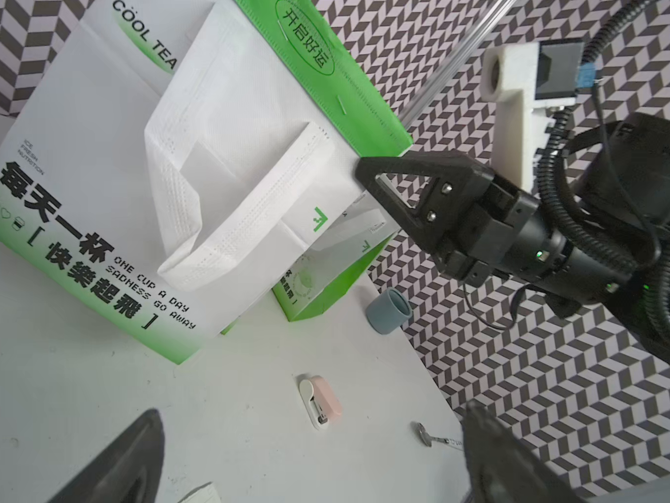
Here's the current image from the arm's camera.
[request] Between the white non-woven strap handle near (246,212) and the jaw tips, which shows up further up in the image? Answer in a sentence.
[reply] In the image, the white non-woven strap handle near (246,212) appears further up.
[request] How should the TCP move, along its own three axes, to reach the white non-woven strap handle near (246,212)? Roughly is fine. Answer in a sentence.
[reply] The white non-woven strap handle near (246,212) is 1 inch to the left, 0 inches up and 5 inches forward.
